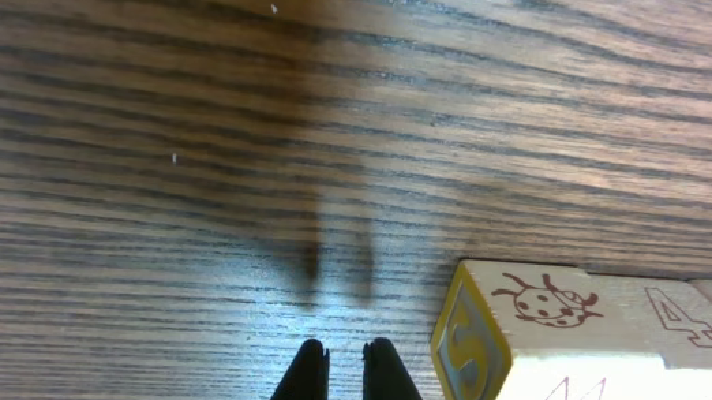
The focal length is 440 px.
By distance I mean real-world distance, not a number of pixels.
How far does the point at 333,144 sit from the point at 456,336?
51 millimetres

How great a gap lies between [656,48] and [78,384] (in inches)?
5.81

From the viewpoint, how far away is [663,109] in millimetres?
89

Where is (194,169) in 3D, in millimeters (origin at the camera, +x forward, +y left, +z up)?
(84, 31, 6)

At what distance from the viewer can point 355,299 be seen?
0.104 meters

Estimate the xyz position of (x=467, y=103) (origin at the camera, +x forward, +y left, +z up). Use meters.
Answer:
(0.083, -0.021, 0.018)

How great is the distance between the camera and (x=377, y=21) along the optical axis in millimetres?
74

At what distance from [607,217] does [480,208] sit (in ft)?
0.099

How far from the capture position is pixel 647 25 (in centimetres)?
8.0

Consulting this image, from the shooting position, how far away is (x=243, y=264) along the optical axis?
96mm

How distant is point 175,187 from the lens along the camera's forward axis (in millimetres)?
85

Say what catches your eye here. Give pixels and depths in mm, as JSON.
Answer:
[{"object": "end block", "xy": [543, 317], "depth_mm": 86}]

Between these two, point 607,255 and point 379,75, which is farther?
point 607,255

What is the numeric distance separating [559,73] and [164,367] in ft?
0.363

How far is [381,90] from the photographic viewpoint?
0.264 ft

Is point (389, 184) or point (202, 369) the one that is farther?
point (202, 369)

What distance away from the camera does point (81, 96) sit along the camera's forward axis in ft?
0.245
